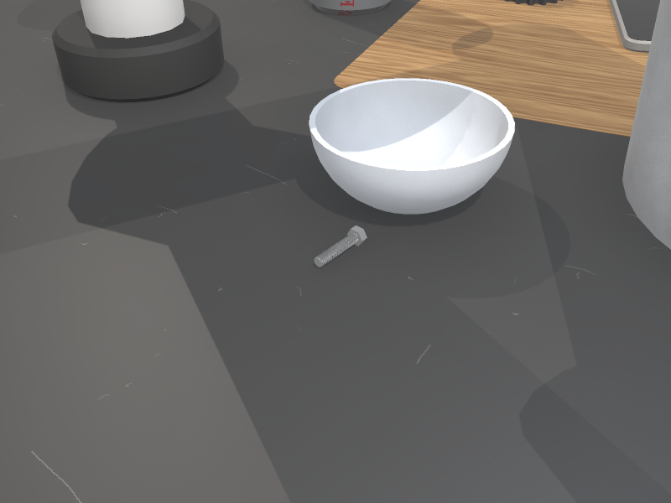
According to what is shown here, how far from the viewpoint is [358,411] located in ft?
0.829

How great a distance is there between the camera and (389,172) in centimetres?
30.9

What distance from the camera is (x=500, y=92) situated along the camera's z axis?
1.514 ft

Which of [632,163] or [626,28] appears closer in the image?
[632,163]

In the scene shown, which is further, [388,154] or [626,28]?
[626,28]

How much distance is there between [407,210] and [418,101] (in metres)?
0.083

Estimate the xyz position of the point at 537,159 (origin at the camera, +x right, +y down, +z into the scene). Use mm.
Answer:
(109, -50, 392)

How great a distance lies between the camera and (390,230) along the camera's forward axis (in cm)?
34.1

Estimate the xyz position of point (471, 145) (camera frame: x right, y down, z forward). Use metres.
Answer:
(0.070, -0.055, 0.373)

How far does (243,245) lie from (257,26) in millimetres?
294

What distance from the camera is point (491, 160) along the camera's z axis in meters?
0.318

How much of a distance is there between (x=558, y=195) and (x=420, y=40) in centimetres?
22.2

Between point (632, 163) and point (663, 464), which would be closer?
point (663, 464)

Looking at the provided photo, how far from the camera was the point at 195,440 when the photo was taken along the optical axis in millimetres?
244

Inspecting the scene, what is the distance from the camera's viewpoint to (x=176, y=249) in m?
0.332

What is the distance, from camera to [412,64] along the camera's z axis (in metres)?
0.500

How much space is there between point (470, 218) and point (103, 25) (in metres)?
0.266
